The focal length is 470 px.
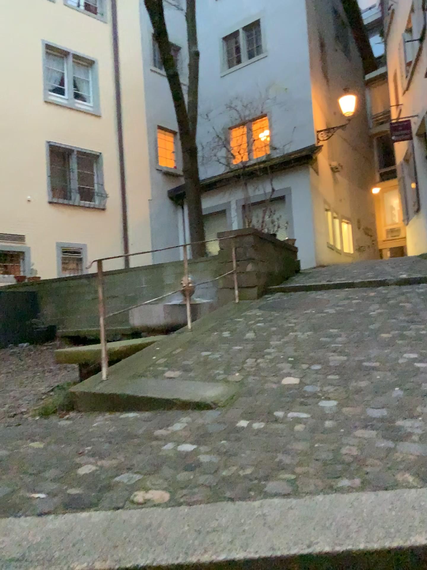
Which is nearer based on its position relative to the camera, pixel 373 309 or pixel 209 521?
pixel 209 521

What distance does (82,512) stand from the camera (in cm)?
155

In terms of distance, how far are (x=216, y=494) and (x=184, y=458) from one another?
34 centimetres

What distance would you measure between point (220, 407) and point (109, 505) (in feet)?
3.27

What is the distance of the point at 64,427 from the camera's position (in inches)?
97.5

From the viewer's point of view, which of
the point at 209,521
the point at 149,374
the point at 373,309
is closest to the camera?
the point at 209,521

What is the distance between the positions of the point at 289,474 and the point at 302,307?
297 cm

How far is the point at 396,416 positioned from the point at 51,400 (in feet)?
6.75

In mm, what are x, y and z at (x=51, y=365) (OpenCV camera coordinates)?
(-1600, 855, 4672)

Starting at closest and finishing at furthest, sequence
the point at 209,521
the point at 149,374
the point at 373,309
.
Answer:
the point at 209,521 < the point at 149,374 < the point at 373,309

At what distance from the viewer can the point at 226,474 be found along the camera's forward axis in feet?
5.80

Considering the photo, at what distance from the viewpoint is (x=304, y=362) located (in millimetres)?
3055

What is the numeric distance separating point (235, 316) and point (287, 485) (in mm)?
2983

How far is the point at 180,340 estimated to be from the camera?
3.95 meters

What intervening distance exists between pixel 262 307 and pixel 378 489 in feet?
10.7

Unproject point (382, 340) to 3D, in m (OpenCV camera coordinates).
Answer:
(1.20, 0.43, 3.31)

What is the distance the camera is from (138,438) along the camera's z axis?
2211 mm

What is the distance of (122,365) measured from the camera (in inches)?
136

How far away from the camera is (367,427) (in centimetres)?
209

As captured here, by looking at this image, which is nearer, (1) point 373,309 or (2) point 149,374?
(2) point 149,374

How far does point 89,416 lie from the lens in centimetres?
263

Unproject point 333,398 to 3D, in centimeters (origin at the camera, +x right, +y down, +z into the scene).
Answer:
(63, 62, 245)
